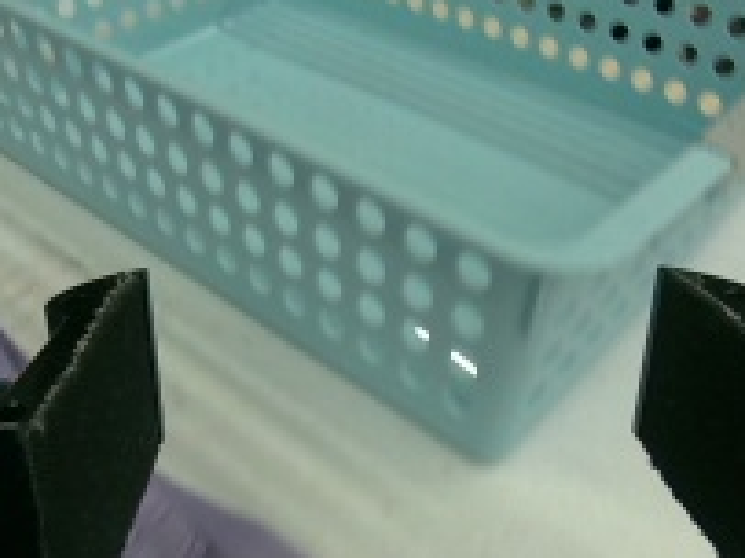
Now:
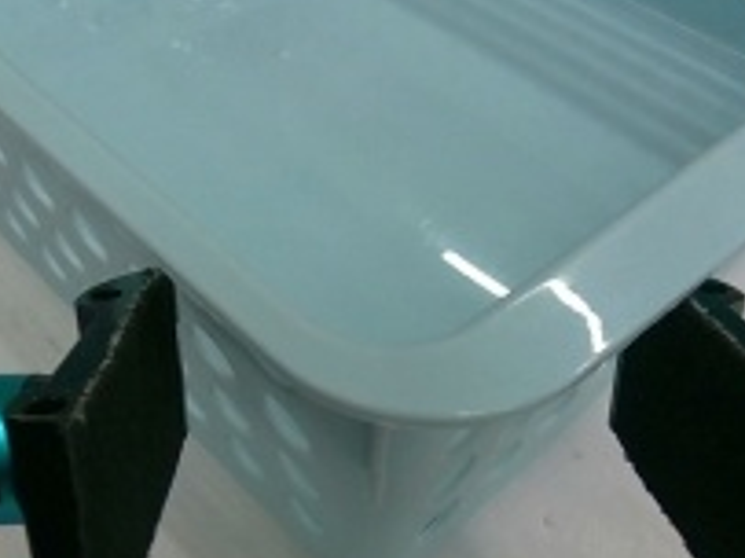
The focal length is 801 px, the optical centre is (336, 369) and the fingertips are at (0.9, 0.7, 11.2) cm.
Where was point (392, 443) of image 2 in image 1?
[545, 297]
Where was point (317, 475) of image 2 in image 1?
[482, 350]
